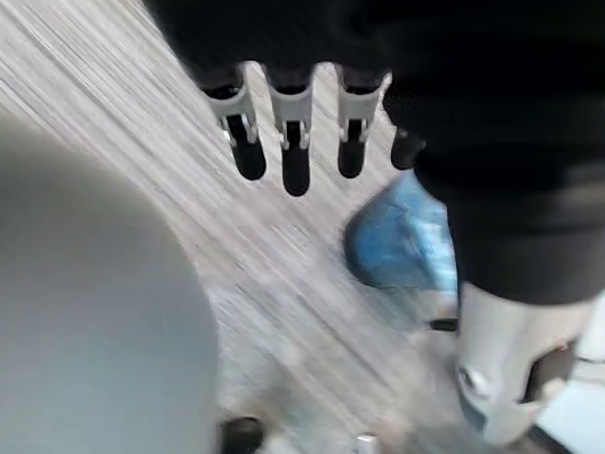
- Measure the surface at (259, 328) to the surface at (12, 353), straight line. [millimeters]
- 461 mm
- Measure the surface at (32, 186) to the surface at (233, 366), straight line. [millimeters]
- 450 mm
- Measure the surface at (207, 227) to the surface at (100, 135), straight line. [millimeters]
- 212 mm
